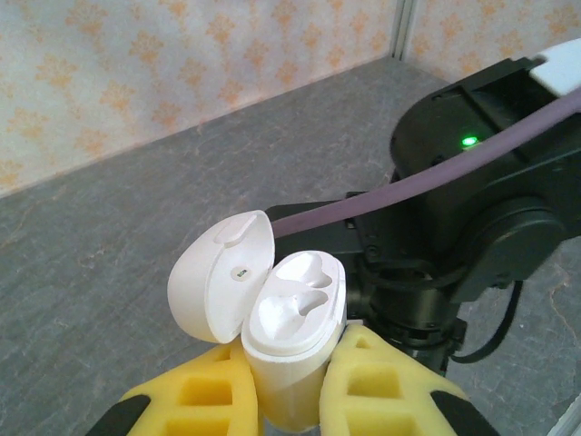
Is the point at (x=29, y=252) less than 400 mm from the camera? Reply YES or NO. NO.
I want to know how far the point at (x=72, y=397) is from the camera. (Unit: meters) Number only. 0.372
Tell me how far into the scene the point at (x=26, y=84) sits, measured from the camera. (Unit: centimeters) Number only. 53.2
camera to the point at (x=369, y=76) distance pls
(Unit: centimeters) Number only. 85.2
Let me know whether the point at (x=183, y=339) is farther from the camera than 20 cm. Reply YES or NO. YES.
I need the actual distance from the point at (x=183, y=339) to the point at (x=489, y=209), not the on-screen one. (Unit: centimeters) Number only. 36.9
